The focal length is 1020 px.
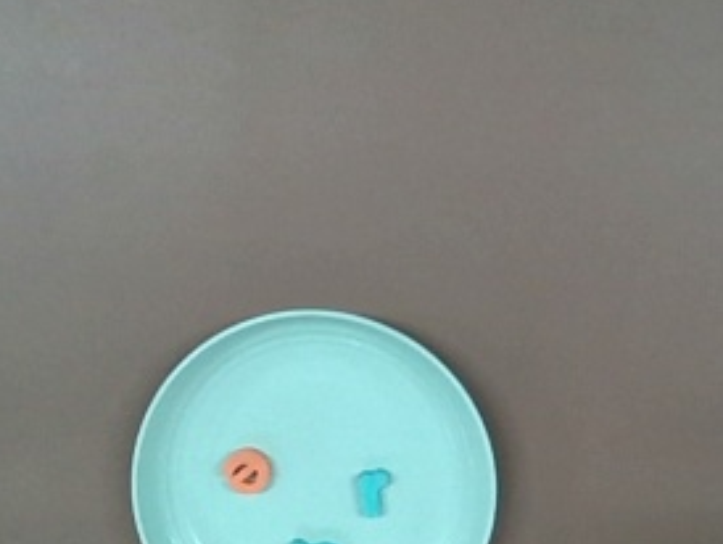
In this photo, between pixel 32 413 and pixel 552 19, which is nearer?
pixel 552 19

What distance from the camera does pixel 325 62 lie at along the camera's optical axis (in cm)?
55.4

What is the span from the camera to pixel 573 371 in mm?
556

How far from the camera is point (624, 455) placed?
55.7 centimetres

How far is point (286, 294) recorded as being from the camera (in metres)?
0.566

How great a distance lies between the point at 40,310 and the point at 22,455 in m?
0.085

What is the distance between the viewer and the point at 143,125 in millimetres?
566

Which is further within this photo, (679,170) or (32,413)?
(32,413)

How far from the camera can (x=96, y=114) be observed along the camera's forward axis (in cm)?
56.7

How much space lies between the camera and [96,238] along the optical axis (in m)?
0.573

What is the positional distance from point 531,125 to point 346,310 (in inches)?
5.58

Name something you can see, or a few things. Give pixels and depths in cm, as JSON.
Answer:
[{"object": "green plate", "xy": [426, 394], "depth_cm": 55.4}]

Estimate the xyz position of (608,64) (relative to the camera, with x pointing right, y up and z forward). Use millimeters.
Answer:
(131, 110, 542)

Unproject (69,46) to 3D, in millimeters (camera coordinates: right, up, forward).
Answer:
(-158, 122, 565)

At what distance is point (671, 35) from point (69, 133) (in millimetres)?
329

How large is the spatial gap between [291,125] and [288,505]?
0.691 ft

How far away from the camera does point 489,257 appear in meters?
0.555
